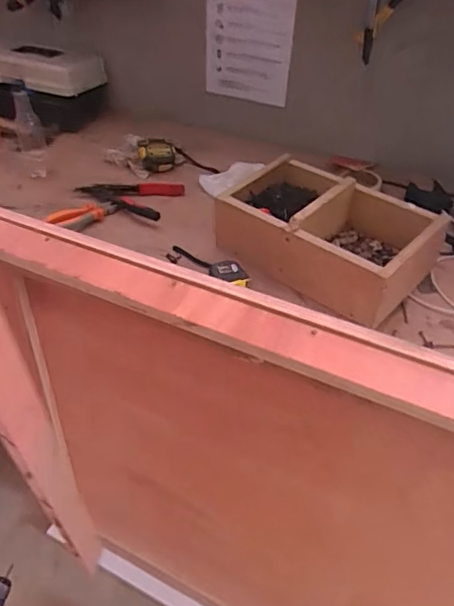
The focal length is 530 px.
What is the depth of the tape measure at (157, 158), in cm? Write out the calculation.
Endpoints: (136, 155), (178, 155)
True span ≈ 9.8 cm
Span in pixels = 178 - 136 = 42 px
Depth = focal length * true span / span in pixels = 530 * 9.8 / 42 = 123.7 cm
